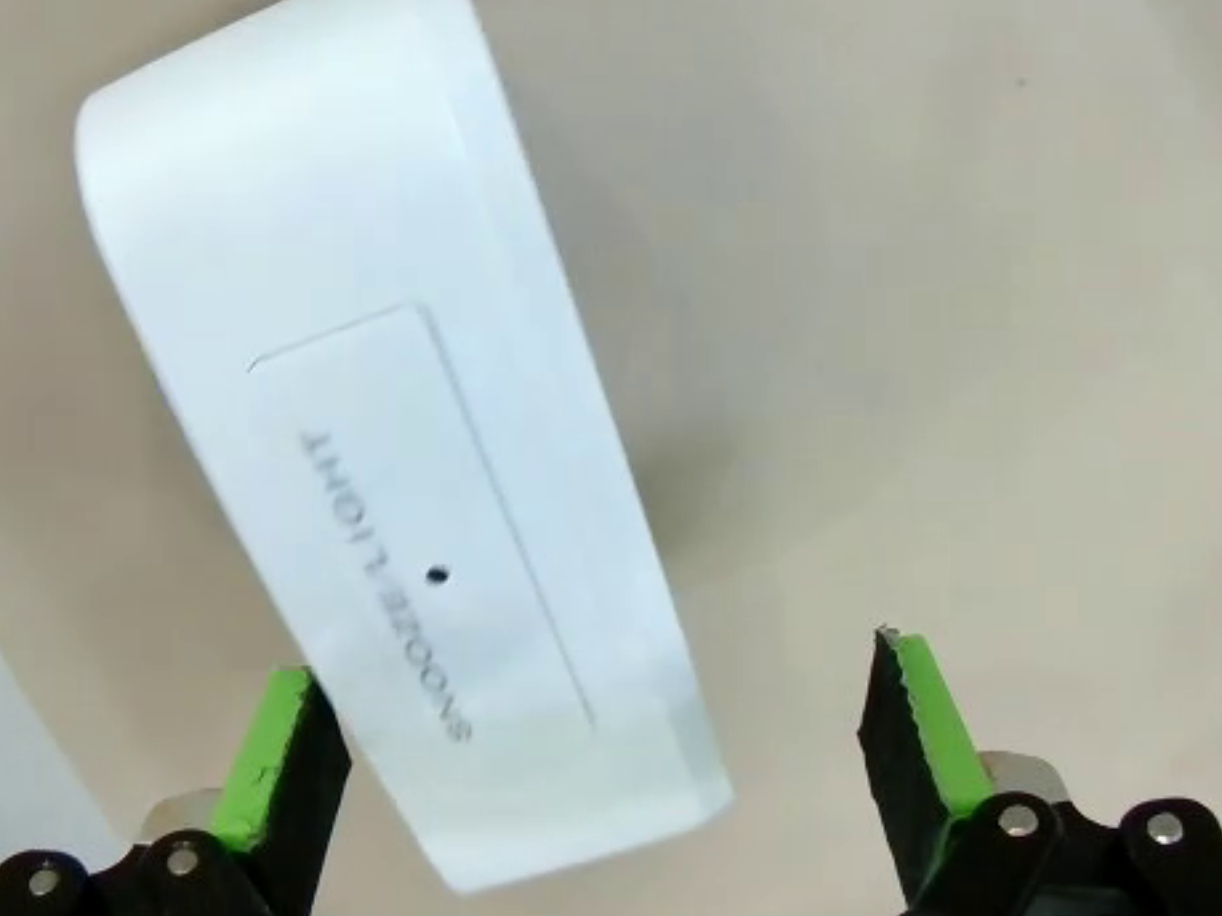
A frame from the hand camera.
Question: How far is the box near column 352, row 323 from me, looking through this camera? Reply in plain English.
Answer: The box near column 352, row 323 appears at a camera distance of 104 mm.

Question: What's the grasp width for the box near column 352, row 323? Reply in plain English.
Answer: To fit around the box near column 352, row 323, the fingers should spread 46 mm.

